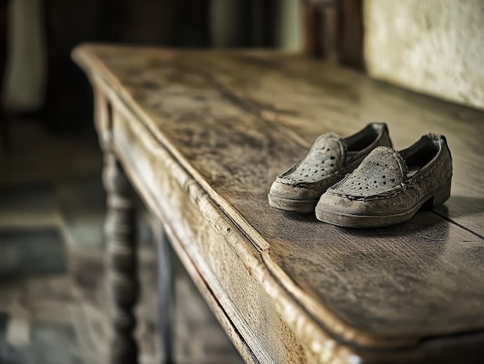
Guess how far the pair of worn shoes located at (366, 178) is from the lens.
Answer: 42.2 in
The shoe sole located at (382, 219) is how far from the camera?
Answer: 41.2 in
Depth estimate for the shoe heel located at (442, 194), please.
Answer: 44.8 in
